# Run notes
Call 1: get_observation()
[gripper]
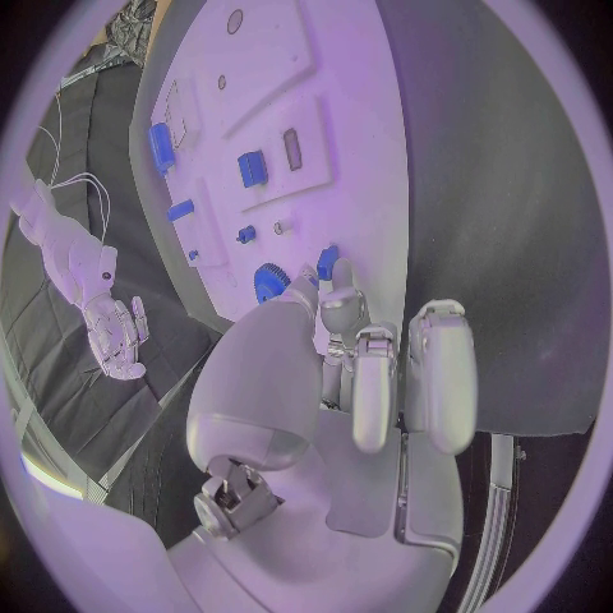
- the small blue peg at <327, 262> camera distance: 12.8 cm.
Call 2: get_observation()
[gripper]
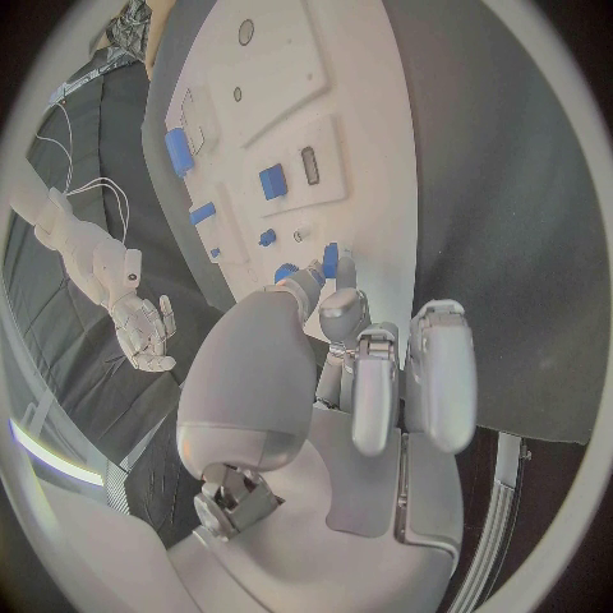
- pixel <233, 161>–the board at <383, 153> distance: 17.1 cm.
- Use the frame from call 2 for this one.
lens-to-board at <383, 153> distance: 9.2 cm.
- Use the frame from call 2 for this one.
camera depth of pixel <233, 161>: 17.0 cm.
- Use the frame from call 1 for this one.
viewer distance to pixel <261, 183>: 12.8 cm.
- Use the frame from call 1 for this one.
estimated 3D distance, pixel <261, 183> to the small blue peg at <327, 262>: 7.7 cm.
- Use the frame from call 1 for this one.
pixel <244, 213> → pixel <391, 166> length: 15.2 cm.
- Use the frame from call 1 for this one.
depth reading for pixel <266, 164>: 12.4 cm.
